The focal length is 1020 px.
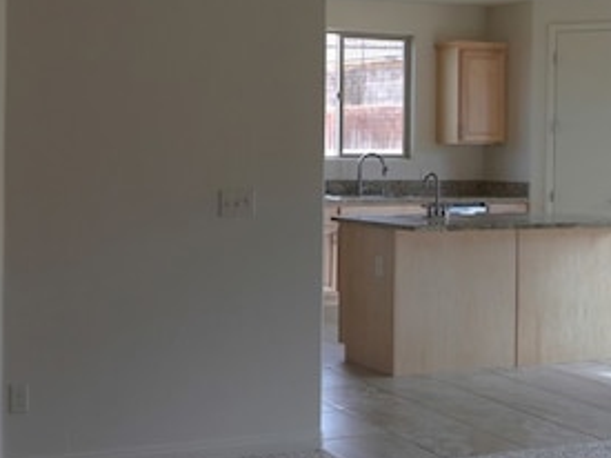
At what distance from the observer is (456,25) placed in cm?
930

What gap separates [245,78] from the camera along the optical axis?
161 inches

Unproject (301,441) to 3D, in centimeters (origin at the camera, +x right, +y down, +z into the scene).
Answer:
(-3, 88, 432)

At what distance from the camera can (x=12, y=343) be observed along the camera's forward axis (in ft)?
12.1

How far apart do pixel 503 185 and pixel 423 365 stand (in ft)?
11.7

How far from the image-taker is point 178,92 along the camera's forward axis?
396 centimetres

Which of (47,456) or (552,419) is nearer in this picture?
(47,456)

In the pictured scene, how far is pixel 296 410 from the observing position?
430 centimetres

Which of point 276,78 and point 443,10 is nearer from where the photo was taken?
point 276,78

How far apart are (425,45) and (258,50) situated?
524cm

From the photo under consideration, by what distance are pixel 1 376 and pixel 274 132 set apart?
146cm

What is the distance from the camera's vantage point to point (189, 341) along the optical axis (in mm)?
4050

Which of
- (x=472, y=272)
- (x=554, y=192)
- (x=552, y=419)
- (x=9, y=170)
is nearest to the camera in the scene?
(x=9, y=170)

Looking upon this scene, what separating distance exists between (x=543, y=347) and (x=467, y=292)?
673mm

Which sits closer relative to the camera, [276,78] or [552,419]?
[276,78]

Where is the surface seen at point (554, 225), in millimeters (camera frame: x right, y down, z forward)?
(1447, -25, 6308)

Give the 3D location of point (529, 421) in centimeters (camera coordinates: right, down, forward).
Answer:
(104, 90, 504)

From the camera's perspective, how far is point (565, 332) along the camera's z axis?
6.55 metres

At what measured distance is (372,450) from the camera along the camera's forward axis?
4.43m

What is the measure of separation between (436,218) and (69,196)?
9.45 ft

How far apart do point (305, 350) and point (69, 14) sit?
167cm

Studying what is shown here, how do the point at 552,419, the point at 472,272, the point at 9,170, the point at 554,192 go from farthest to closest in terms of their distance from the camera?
the point at 554,192 → the point at 472,272 → the point at 552,419 → the point at 9,170

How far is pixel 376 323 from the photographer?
6109mm
